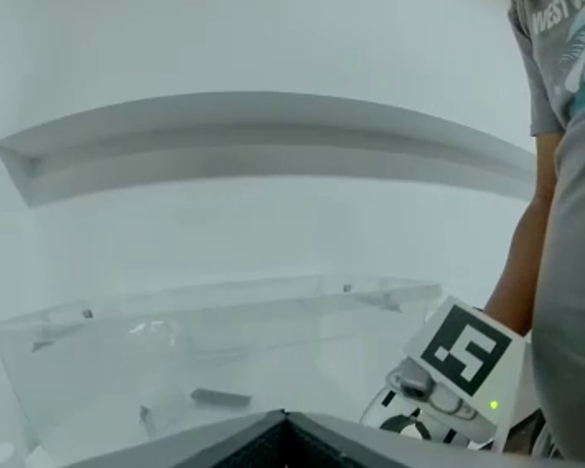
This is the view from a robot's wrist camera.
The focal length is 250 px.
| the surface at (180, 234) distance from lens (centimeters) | 58 |
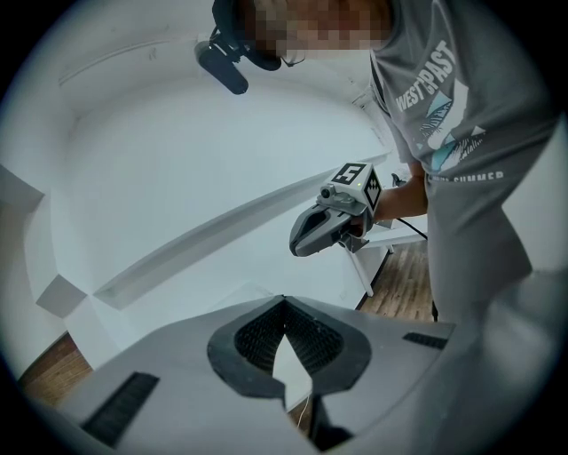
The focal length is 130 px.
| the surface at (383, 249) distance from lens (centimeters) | 160 |
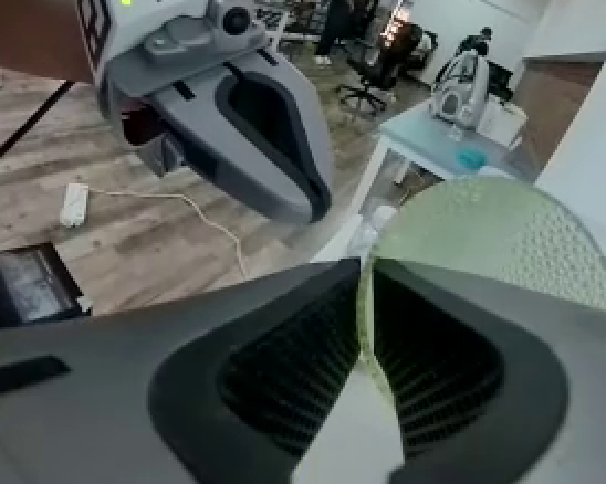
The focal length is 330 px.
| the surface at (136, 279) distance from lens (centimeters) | 134 |
